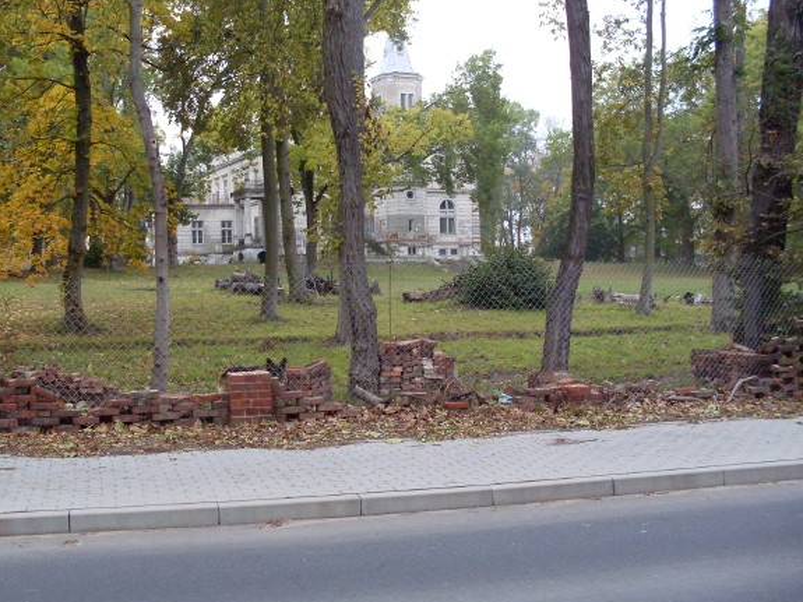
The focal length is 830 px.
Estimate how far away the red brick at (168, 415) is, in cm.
935.2
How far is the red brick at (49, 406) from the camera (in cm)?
911.7
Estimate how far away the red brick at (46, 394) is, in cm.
911.7
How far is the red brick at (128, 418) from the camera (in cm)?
930.5
